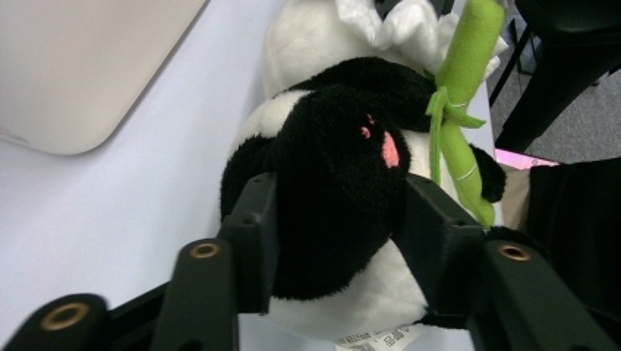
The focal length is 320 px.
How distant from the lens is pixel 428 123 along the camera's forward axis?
138 millimetres

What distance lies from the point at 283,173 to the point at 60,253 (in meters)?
0.21

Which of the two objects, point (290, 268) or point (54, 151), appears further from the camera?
point (54, 151)

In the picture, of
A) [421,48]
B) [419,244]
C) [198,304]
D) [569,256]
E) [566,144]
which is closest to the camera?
[198,304]

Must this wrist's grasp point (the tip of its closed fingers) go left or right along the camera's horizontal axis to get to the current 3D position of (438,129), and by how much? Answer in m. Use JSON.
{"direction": "right", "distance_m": 0.046}

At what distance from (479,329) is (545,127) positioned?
54.9cm

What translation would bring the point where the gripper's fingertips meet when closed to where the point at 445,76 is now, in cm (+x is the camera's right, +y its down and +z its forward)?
(5.0, -5.1, 2.5)

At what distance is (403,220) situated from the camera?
9.6 cm

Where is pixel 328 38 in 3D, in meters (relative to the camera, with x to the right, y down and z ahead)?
(0.010, -0.073, 0.169)

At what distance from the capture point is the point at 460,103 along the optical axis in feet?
0.46

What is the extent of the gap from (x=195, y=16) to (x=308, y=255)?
0.30 meters

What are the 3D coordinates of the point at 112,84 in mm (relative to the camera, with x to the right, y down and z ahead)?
(-144, -67, 229)

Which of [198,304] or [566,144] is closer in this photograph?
[198,304]

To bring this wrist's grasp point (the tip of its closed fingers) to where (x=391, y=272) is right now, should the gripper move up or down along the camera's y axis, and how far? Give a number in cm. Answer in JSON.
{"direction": "down", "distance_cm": 3.3}

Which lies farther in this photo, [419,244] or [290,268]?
[290,268]

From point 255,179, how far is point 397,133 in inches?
1.83

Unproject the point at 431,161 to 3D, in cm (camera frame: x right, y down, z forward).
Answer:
(5.0, -0.6, 13.1)

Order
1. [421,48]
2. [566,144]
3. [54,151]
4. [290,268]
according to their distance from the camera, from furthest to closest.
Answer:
[566,144], [54,151], [421,48], [290,268]

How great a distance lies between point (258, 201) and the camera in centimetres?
8.4

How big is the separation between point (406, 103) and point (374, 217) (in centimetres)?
6.4

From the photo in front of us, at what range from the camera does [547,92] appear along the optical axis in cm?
42.4

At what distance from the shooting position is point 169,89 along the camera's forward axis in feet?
0.91

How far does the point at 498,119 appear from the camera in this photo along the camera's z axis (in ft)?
3.74

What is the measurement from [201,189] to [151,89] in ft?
0.35

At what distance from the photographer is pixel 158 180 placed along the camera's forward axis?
24.2cm

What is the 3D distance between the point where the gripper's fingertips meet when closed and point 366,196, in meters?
0.02

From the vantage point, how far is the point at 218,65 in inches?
11.41
